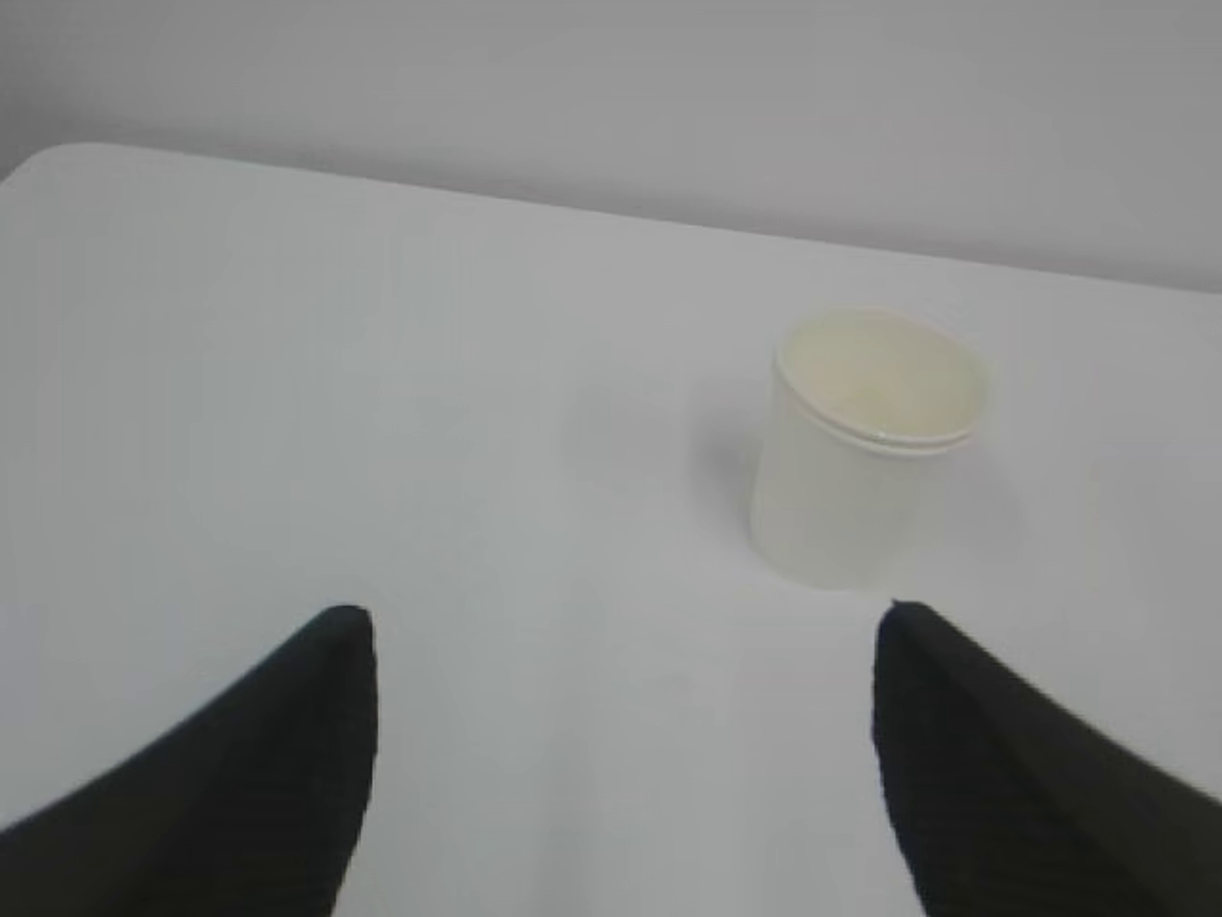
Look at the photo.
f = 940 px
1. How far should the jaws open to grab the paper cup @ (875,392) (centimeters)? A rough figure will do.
Best guess: 5 cm.
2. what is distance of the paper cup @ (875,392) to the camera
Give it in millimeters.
Depth: 334 mm.
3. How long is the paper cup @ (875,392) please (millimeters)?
Roughly 99 mm.
